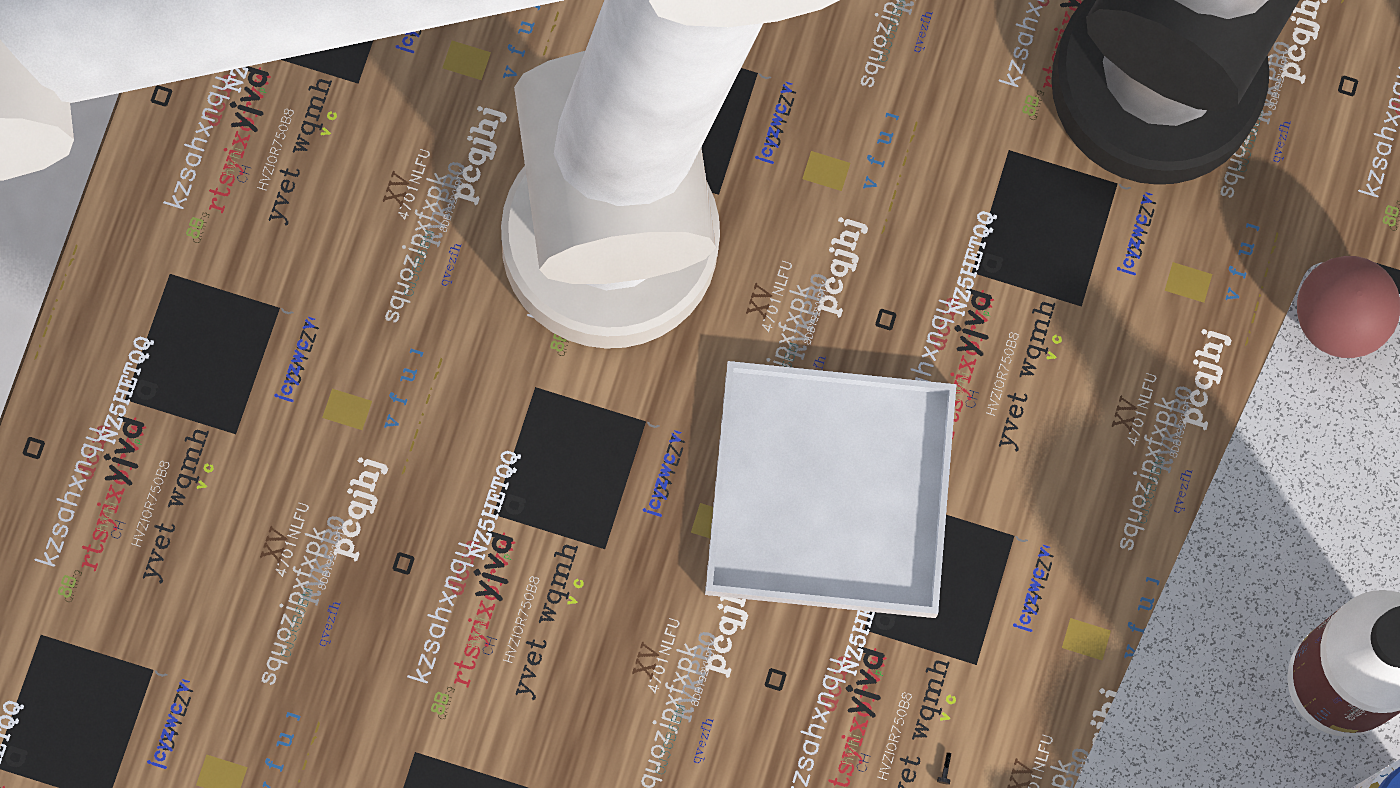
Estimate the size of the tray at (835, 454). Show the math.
Physical size ≈ 13.3 cm
Opposite edges: (820, 606), (844, 373)
Size in pixels = √((844 − 820)² + (606 − 373)²) = 234 px
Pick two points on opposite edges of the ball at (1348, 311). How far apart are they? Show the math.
Physical size ≈ 5.5 cm
Opposite edges: (1348, 256), (1348, 357)
Size in pixels = 357 − 256 = 101 px
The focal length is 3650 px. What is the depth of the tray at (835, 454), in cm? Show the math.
Distance = focal length × physical size / size in pixels = 3650 × 13.3 / 234 = 207.5 cm
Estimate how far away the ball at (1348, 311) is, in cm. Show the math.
Distance = focal length × physical size / size in pixels = 3650 × 5.5 / 101 = 198.8 cm
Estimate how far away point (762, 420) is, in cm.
202.2
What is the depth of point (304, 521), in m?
2.00
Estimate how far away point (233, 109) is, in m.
2.05
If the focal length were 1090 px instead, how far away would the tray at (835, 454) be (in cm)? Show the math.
Distance = focal length × physical size / size in pixels = 1090 × 13.3 / 234 = 62.0 cm
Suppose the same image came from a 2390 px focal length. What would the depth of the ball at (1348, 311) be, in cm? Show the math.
Distance = focal length × physical size / size in pixels = 2390 × 5.5 / 101 = 130.1 cm
